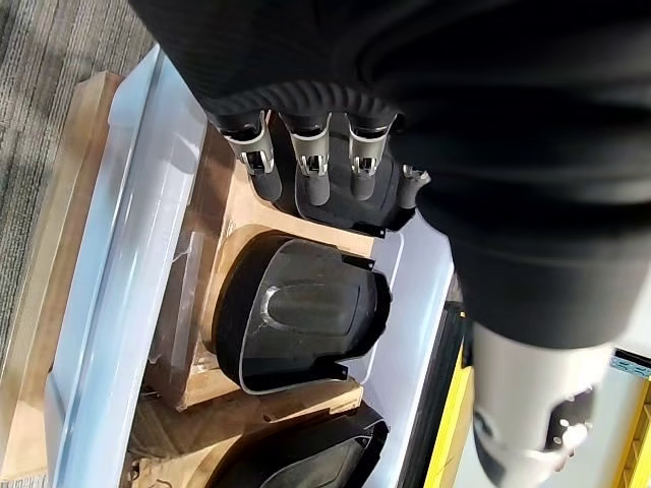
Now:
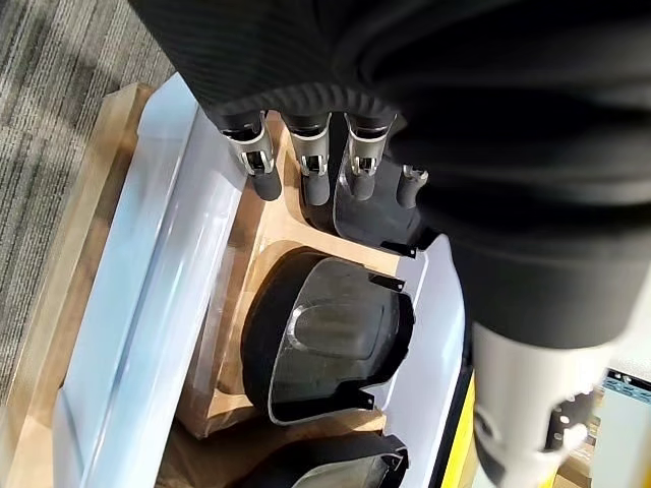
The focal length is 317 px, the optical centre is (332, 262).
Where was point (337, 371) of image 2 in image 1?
[314, 346]
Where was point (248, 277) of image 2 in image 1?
[217, 260]
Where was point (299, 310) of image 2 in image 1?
[272, 290]
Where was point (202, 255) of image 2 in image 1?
[157, 239]
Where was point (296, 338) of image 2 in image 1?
[270, 316]
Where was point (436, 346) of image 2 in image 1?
[412, 322]
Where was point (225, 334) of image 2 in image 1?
[198, 315]
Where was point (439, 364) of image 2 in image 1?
[415, 339]
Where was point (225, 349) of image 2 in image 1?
[199, 328]
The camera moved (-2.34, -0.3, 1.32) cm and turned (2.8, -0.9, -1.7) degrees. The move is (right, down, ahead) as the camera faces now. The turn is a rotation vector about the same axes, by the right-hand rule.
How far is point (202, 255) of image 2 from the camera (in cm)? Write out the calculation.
In image 1: (157, 239)
Lens distortion: small
Without the rotation = (157, 239) rotated by (-2.8, 0.9, 1.7) degrees = (164, 250)
Shift in x = 164 - 202 = -38 px
Pixels from centre = 164 - 332 = -168 px
Depth = (focal length * move right - pixels from centre * move ahead) / shift = (317 * (-2.34) - (-168) * 1.32) / (-38) = (-741.78 - (-221.76)) / (-38) = -520.02 / (-38) = 13.7 cm
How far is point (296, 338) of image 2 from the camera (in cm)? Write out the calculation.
In image 1: (270, 316)
Lens distortion: small
Without the rotation = (270, 316) rotated by (-2.8, 0.9, 1.7) degrees = (273, 330)
Shift in x = 273 - 296 = -23 px
Pixels from centre = 273 - 332 = -59 px
Depth = (focal length * move right - pixels from centre * move ahead) / shift = (317 * (-2.34) - (-59) * 1.32) / (-23) = (-741.78 - (-77.88)) / (-23) = -663.9 / (-23) = 28.9 cm
